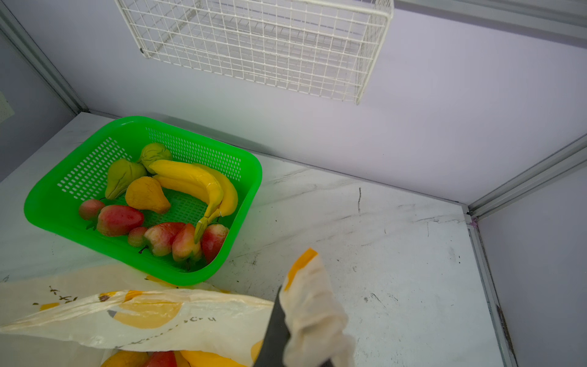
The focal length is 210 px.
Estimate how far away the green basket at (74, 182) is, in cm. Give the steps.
True size ≈ 26.8 cm
Opposite edges: (114, 258), (171, 125)
Size in pixels = √((171 − 114)² + (258 − 125)²) = 145 px
Distance from the camera = focal length × true size / size in pixels = 210 × 26.8 / 145 = 38.8 cm
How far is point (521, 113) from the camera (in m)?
0.363
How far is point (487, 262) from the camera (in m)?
0.514
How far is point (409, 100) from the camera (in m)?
0.392
